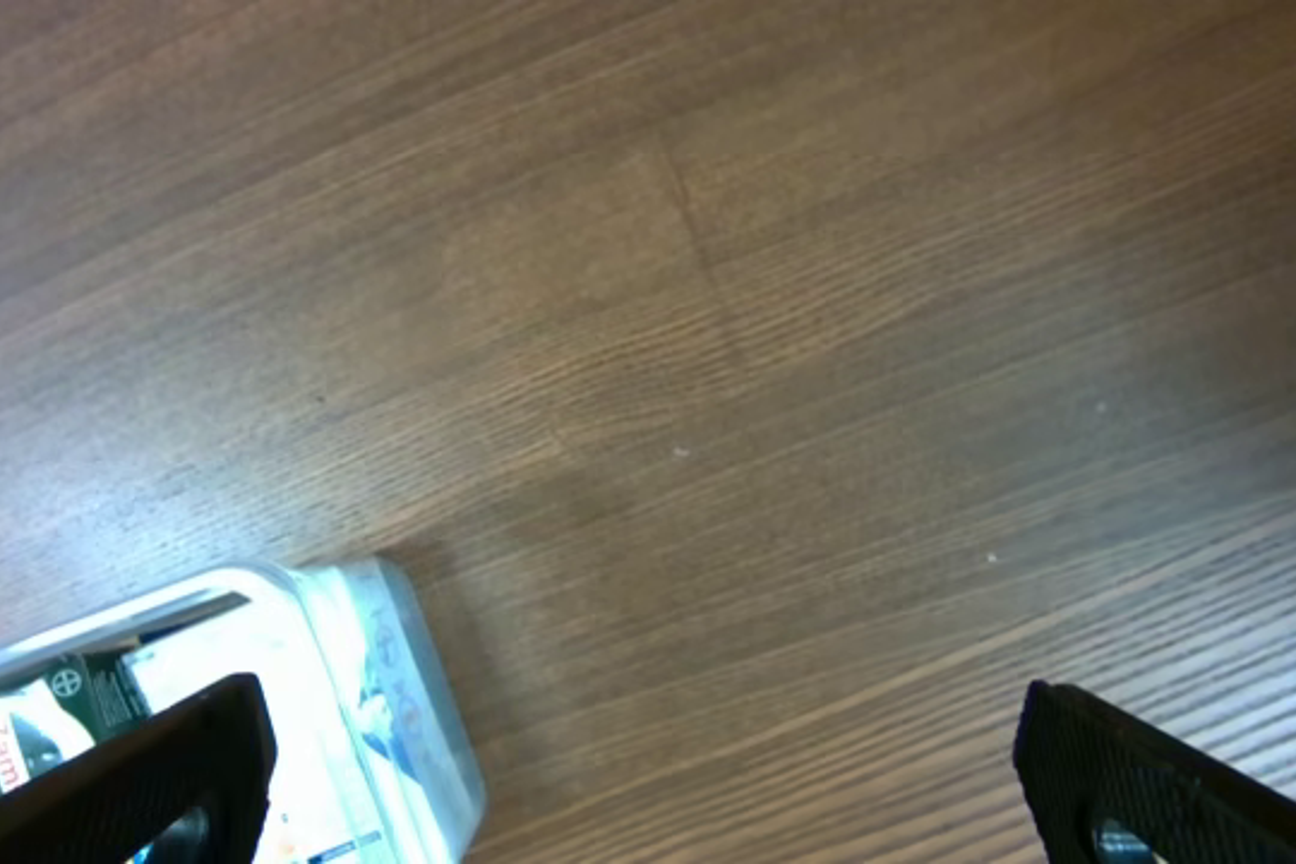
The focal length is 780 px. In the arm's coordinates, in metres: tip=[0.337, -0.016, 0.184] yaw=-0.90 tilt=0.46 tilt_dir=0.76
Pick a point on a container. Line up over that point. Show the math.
Container: pixel (375, 793)
Where the gripper would land: (689, 540)
Error right in the picture ≈ -0.100 m
Error up in the picture ≈ -0.079 m
Picture right, in the arm's axes = (cos(yaw), sin(yaw)) = (cos(-0.90), sin(-0.90)) = (0.622, -0.783)
Picture up, in the arm's axes = (-sin(yaw), cos(yaw)) = (0.783, 0.622)
Move = error right · picture right + error up · picture up = -0.100 · (0.622, -0.783) + (-0.079) · (0.783, 0.622) = (-0.124, 0.029) m
New position = tip + move = (0.337, -0.016) + (-0.124, 0.029) = (0.213, 0.013) m
Distance to move = √((-0.124)² + 0.029²) = 0.127 m
Lined up already (within 0.02 m)? 0.127 ≥ 0.02, so no
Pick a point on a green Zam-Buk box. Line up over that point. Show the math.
Green Zam-Buk box: pixel (8, 730)
Where the gripper would land: (689, 540)
Error right in the picture ≈ -0.211 m
Error up in the picture ≈ -0.056 m
Picture right, in the arm's axes = (cos(yaw), sin(yaw)) = (cos(-0.90), sin(-0.90)) = (0.622, -0.783)
Picture up, in the arm's axes = (-sin(yaw), cos(yaw)) = (0.783, 0.622)
Move = error right · picture right + error up · picture up = -0.211 · (0.622, -0.783) + (-0.056) · (0.783, 0.622) = (-0.175, 0.130) m
New position = tip + move = (0.337, -0.016) + (-0.175, 0.130) = (0.162, 0.114) m
Distance to move = √((-0.175)² + 0.130²) = 0.218 m
Lined up already (within 0.02 m)? 0.218 ≥ 0.02, so no
